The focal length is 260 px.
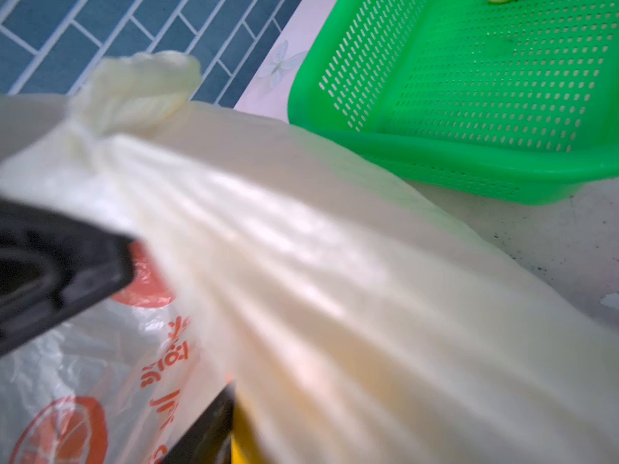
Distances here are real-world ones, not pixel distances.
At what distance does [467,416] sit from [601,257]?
17.9 centimetres

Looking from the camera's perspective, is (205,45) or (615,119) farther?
(205,45)

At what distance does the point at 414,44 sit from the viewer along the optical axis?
314 millimetres

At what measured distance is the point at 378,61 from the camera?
0.29 m

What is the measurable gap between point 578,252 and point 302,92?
0.820ft

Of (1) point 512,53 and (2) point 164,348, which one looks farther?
(1) point 512,53

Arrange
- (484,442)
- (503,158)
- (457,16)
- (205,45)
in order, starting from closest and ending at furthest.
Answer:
(484,442) < (503,158) < (457,16) < (205,45)

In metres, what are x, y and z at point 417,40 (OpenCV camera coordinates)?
(0.134, -0.218, 0.315)

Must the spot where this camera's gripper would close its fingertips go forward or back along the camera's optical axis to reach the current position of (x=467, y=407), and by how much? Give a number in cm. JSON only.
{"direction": "back", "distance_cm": 2.1}

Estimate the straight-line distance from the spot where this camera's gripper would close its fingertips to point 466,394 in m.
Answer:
0.07

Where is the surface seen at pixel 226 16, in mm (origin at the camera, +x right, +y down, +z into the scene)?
(-154, -387, 538)

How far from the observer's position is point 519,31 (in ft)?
0.83

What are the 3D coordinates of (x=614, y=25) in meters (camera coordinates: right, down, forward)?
(0.263, -0.168, 0.206)

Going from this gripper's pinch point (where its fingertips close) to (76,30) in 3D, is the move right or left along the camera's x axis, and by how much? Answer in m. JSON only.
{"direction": "left", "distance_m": 0.335}

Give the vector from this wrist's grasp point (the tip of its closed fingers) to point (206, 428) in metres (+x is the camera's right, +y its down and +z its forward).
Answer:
(-0.037, -0.003, -0.017)

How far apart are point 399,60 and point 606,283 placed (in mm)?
287

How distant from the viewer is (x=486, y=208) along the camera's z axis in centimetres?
20.9

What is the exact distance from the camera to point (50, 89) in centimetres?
42.3

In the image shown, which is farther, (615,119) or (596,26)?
(596,26)

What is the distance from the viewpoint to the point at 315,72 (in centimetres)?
25.3

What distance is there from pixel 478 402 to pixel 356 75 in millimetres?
287

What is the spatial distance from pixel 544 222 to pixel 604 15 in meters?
0.19

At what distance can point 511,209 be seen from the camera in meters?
0.20

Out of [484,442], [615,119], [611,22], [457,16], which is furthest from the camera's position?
[457,16]

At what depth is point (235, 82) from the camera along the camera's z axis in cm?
58.7

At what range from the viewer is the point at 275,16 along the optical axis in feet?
1.96

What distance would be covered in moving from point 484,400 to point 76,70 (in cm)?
60.4
